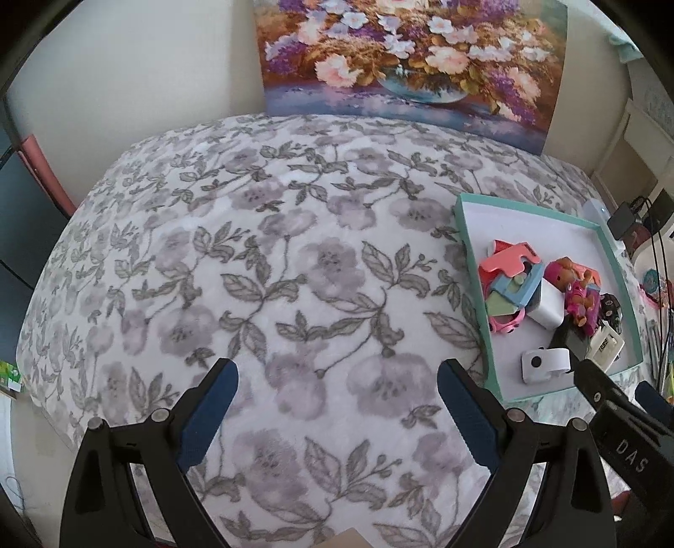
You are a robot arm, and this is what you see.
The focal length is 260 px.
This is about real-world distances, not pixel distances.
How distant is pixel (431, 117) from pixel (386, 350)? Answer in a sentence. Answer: The distance is about 441 mm.
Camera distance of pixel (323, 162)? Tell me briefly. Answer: Close to 344 mm.
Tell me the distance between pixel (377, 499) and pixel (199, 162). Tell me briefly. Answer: Roughly 538 mm in a straight line.
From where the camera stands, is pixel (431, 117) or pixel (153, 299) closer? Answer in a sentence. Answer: That would be pixel (153, 299).
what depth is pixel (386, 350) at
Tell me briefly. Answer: Around 218 mm.
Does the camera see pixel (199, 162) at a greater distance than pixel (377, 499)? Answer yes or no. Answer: Yes.
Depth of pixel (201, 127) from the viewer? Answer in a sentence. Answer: Its depth is about 466 mm.
